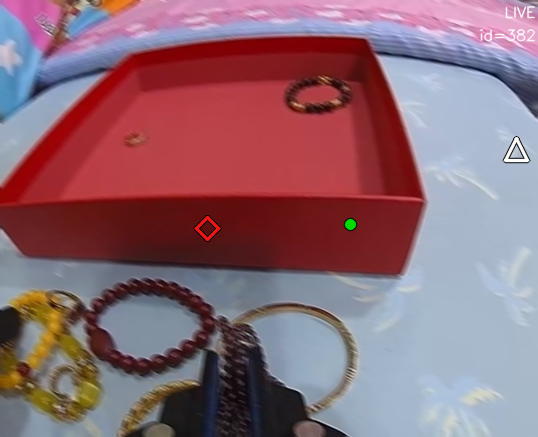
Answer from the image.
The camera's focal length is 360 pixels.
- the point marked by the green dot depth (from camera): 6.0 inches
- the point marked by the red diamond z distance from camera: 6.5 inches
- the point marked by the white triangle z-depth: 10.0 inches
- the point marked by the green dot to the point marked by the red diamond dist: 2.5 inches
